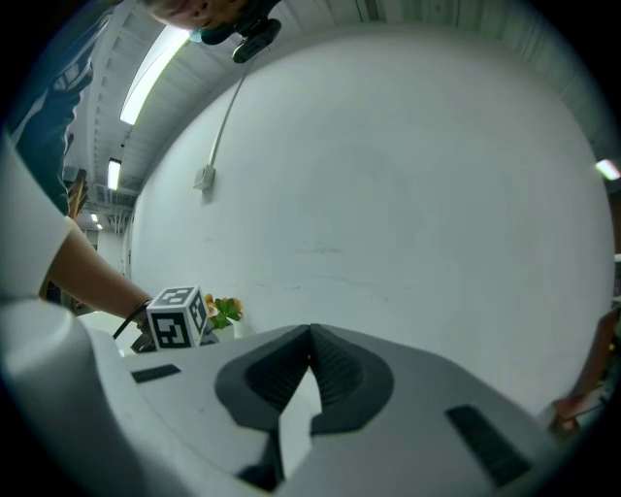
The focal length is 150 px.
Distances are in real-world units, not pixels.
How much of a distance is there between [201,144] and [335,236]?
94.3cm

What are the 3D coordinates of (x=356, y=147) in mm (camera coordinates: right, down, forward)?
(104, -242, 291)

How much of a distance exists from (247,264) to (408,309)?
403 millimetres

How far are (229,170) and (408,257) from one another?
0.61 m

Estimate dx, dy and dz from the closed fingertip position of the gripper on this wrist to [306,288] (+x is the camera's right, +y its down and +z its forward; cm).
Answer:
(-0.6, 3.3, 21.3)

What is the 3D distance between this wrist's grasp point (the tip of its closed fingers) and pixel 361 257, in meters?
0.21

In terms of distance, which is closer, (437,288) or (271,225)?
(437,288)

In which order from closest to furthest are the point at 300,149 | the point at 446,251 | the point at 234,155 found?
the point at 446,251 < the point at 300,149 < the point at 234,155

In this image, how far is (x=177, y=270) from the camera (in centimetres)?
59.7

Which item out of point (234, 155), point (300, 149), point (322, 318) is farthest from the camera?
point (234, 155)

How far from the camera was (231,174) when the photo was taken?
0.45 meters

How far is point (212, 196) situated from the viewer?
48.4cm

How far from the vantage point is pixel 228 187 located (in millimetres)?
448

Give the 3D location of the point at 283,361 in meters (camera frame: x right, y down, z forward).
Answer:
(-0.015, 0.061, 0.068)

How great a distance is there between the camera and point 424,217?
23.7 cm

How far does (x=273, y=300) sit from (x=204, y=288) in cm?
34.2

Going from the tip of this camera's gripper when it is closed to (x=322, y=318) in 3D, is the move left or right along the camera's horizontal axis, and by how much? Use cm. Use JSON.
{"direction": "right", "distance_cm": 3.0}

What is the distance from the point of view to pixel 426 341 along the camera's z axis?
21.7 centimetres

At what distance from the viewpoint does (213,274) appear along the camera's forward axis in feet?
1.49

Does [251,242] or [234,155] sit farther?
[234,155]

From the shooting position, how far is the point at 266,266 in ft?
1.20

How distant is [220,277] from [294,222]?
0.32 metres

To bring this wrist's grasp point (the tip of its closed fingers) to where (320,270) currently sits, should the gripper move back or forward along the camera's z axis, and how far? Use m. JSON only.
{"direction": "forward", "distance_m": 0.203}

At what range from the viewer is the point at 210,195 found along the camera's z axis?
0.49 m

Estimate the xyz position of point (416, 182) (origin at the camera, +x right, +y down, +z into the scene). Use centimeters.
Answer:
(21.2, -13.9, 24.2)

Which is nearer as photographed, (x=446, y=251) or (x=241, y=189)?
(x=446, y=251)

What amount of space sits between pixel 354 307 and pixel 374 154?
33.2 centimetres
